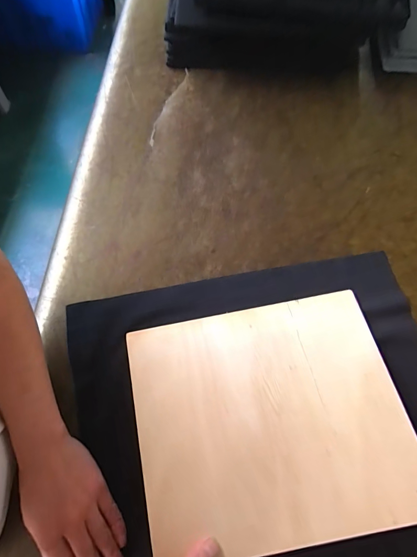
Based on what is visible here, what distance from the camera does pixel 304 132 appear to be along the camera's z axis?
22.65 inches

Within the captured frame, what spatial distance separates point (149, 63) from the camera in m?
0.600

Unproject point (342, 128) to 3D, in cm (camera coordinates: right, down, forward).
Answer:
(22.5, -26.0, 57.8)

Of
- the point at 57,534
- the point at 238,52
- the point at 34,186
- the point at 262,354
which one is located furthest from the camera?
the point at 34,186

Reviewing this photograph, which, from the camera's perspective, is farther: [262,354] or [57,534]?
[262,354]

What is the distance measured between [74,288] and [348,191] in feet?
1.485

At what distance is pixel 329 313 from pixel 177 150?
1.159 ft

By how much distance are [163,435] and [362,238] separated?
399 millimetres

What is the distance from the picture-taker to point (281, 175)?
1.797ft

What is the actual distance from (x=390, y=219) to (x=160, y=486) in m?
0.491

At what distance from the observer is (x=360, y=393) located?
435 mm

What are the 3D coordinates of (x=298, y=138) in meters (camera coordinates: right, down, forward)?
(0.151, -0.244, 0.571)

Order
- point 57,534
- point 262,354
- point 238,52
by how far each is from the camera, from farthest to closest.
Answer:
1. point 238,52
2. point 262,354
3. point 57,534

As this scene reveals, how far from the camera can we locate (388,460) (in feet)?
1.351

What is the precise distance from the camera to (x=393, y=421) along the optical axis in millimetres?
423

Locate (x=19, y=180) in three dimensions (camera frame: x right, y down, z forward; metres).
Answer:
(-0.982, -0.513, 1.553)

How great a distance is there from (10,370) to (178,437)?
0.702 ft

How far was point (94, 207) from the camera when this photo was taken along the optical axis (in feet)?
1.651

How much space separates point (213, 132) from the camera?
568 mm

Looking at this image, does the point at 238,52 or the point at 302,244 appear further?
the point at 238,52

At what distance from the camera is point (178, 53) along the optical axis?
0.574 metres

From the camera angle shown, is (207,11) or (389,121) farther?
(389,121)

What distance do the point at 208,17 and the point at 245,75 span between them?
12.3cm
